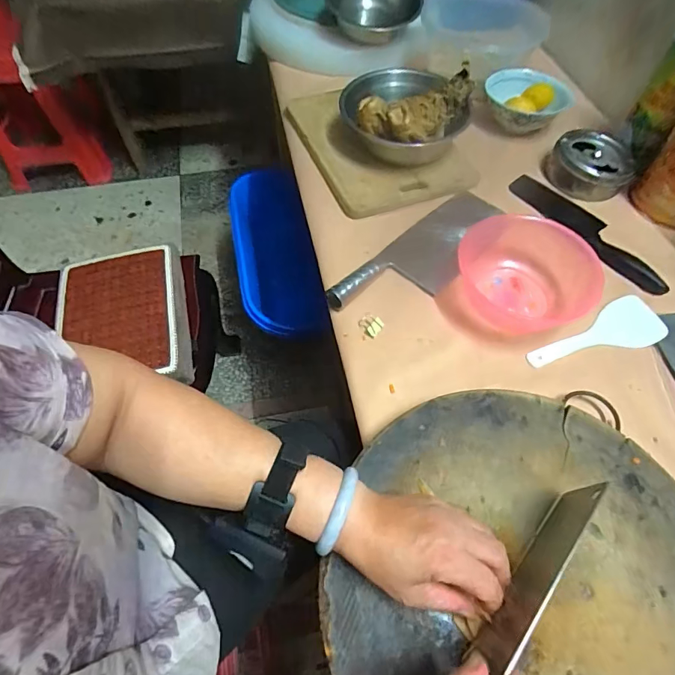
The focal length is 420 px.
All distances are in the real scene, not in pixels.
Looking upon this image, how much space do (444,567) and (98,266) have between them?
0.862m

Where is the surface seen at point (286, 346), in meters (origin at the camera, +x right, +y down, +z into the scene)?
(-0.156, 0.027, 1.292)

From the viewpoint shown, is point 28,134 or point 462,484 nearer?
point 462,484

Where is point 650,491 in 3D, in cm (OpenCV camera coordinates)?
(30.3, 14.9, 40.6)

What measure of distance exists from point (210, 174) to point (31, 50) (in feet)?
2.025

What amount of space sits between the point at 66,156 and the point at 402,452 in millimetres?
1559

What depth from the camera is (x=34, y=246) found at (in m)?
1.550

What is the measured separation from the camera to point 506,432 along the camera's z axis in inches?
17.34

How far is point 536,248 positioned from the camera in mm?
573

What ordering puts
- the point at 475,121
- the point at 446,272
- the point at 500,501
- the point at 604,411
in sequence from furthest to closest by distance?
the point at 475,121
the point at 446,272
the point at 604,411
the point at 500,501

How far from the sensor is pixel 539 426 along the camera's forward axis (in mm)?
440

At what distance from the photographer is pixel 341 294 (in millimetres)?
551

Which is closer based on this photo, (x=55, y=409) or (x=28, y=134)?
(x=55, y=409)

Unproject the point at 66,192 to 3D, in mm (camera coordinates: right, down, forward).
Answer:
(-989, -528, 1529)

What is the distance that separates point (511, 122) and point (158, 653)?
0.868 meters

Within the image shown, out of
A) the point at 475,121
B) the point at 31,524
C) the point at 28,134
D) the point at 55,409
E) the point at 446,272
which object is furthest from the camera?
the point at 28,134

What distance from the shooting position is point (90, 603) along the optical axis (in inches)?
9.04

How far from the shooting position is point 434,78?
2.322 feet

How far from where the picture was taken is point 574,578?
1.213 feet

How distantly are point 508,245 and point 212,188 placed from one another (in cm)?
126.3

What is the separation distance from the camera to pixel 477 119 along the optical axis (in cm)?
74.6

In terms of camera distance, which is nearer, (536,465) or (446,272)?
(536,465)

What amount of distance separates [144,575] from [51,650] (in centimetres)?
16.0
